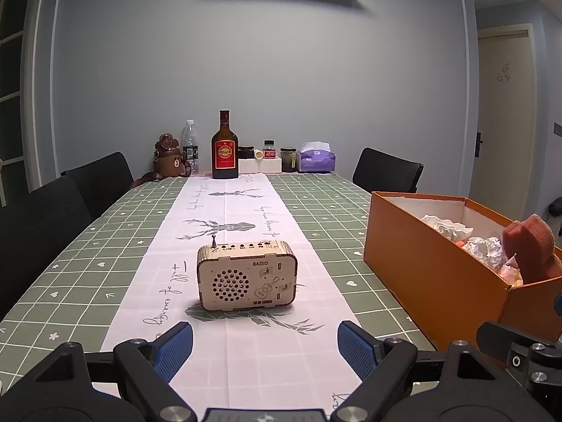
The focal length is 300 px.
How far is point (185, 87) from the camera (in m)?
1.066
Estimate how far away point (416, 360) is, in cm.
8.9
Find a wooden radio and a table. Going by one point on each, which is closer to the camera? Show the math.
Wooden radio: pixel (247, 276), depth ≈ 34.5 cm
Table: pixel (95, 271), depth ≈ 44.3 cm
Depths: 34.5 < 44.3
Answer: wooden radio
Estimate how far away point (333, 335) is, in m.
0.324
